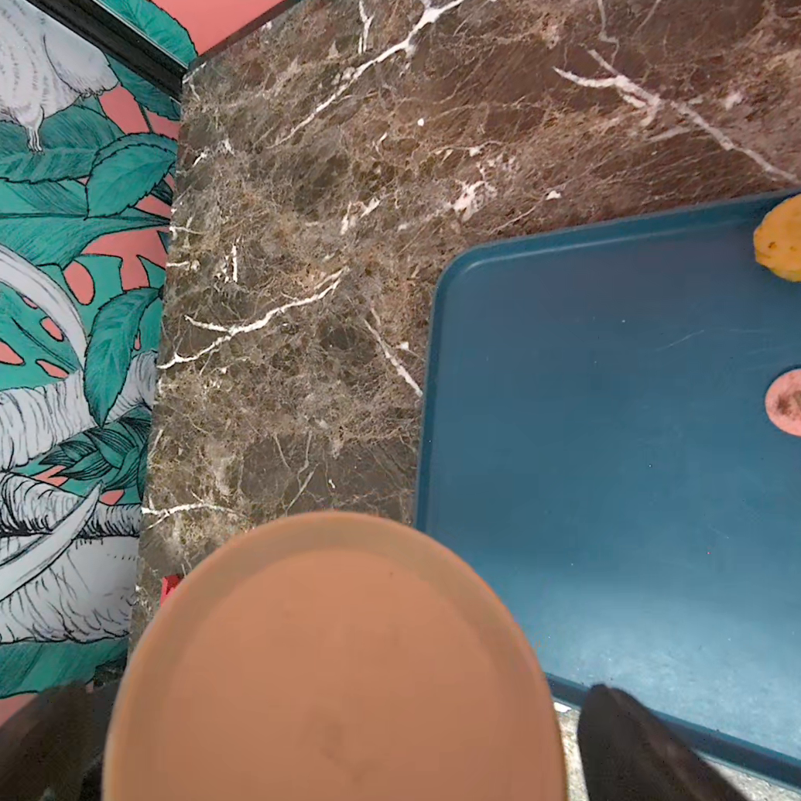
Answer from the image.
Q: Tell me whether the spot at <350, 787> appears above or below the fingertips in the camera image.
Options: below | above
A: below
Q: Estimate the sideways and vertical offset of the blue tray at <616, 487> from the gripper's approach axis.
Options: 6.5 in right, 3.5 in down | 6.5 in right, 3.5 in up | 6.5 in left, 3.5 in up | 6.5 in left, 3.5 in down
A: 6.5 in right, 3.5 in down
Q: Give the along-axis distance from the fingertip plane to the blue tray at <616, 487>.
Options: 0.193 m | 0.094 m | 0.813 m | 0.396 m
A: 0.193 m
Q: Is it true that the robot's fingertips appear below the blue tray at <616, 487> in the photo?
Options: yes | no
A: yes
